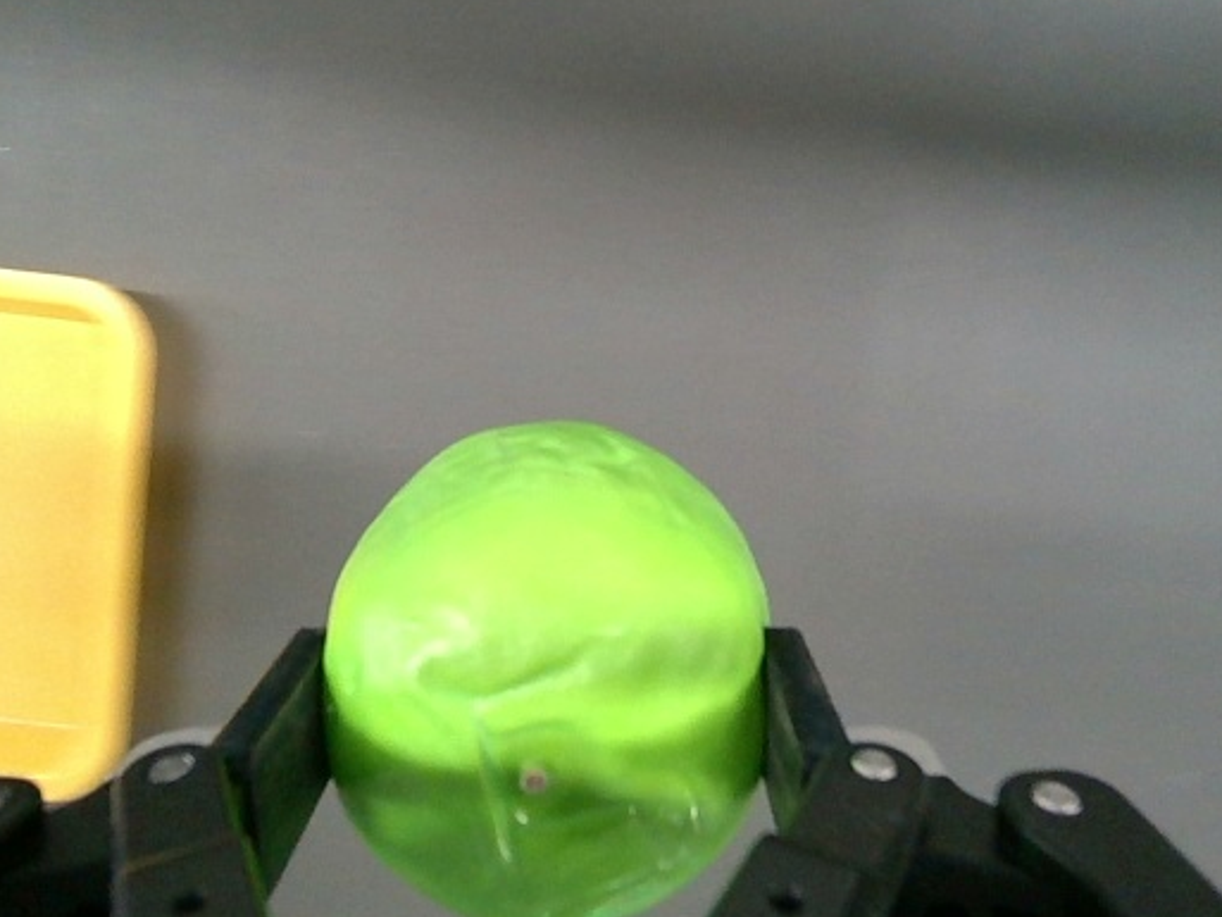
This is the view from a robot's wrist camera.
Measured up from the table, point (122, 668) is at 1 inch.
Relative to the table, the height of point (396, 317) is 0 inches.
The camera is 18 inches above the table.
